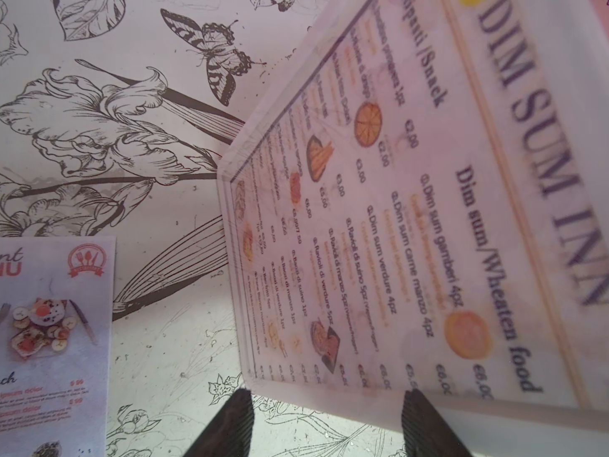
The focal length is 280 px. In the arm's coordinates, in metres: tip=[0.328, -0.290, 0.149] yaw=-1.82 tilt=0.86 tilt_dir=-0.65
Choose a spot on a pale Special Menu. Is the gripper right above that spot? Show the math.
Pale Special Menu: at (423, 267)
Spot straight below the gripper: (269, 376)
Offset right in the picture ≈ 0.023 m
Offset up in the picture ≈ 0.042 m
Picture right, in the arm's axes = (cos(yaw), sin(yaw)) = (cos(-1.82), sin(-1.82)) = (-0.247, -0.969)
Picture up, in the arm's axes = (-sin(yaw), cos(yaw)) = (0.969, -0.247)
Move = offset right × picture right + offset up × picture up = 0.023 × (-0.247, -0.969) + 0.042 × (0.969, -0.247) = (0.035, -0.033) m
Target = tip + move = (0.328, -0.290) + (0.035, -0.033) = (0.363, -0.323) m
Distance to move = √(0.035² + (-0.033)²) = 0.048 m
Lined up (within 0.02 m)? 0.048 ≥ 0.02, so no
